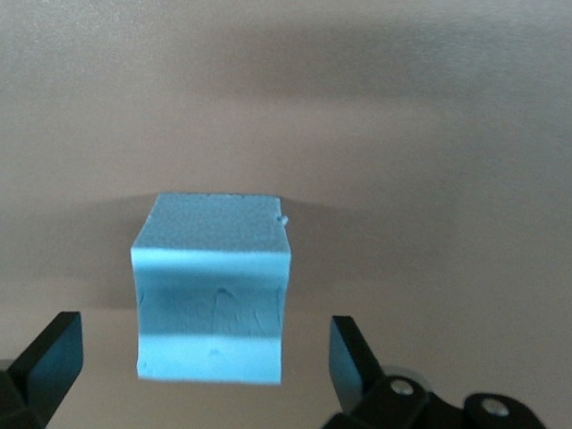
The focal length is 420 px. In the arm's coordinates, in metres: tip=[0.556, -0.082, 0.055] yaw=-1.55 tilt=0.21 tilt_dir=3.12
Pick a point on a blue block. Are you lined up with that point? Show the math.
Blue block: pixel (209, 290)
Where the gripper would land: (206, 340)
Error right in the image ≈ 0.003 m
Error up in the image ≈ 0.026 m
Image right, in the arm's axes = (cos(yaw), sin(yaw)) = (cos(-1.55), sin(-1.55)) = (0.021, -1.000)
Image up, in the arm's axes = (-sin(yaw), cos(yaw)) = (1.000, 0.021)
Move = error right × image right + error up × image up = 0.003 × (0.021, -1.000) + 0.026 × (1.000, 0.021) = (0.026, -0.002) m
Target = tip + move = (0.556, -0.082) + (0.026, -0.002) = (0.582, -0.084) m
Length of the move = √(0.026² + (-0.002)²) = 0.026 m
Lined up (within 0.02 m)? 0.026 ≥ 0.02, so no
